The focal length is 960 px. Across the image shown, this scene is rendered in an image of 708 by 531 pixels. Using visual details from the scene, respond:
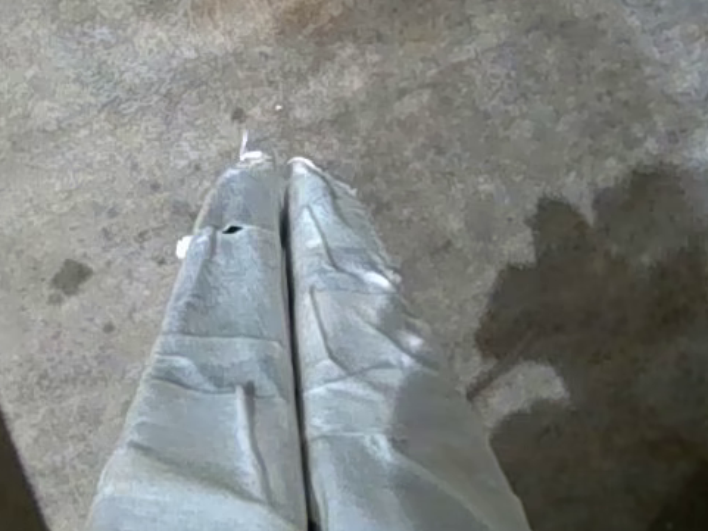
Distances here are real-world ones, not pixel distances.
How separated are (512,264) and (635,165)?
92 millimetres

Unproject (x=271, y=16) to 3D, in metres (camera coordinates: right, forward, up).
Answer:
(-0.050, 0.559, 0.147)

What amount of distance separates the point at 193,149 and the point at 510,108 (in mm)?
188

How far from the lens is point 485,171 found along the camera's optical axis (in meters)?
0.58

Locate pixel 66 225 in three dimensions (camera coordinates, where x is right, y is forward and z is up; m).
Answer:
(-0.172, 0.550, 0.024)

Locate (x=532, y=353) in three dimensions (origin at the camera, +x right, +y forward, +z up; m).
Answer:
(0.101, 0.591, -0.052)

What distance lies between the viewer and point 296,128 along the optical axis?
56.4 centimetres

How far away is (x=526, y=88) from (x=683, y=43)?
9.5 cm

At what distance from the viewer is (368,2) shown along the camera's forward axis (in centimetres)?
56.7

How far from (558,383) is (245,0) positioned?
0.29 m

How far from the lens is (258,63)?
0.56 meters

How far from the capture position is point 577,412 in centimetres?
59.7

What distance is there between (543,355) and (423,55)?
19.1 centimetres

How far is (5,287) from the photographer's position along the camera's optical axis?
54.7 cm

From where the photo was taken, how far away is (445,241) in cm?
58.0

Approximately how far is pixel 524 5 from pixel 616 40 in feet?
0.19

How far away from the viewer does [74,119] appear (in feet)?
1.79

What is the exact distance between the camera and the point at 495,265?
0.58 m
